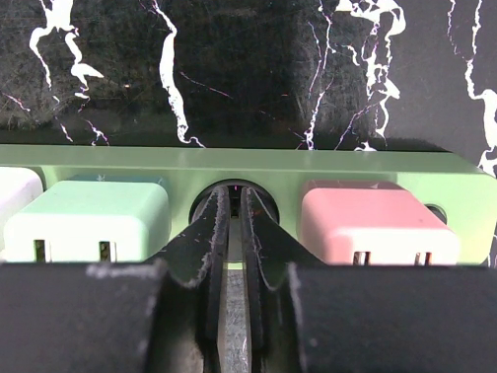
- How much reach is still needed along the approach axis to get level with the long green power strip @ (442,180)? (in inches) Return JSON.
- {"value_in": 0.3}
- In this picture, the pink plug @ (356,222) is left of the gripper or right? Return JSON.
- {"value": "right"}
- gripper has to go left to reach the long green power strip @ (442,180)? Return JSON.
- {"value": false}
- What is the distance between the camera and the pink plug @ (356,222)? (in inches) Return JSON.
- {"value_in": 4.6}
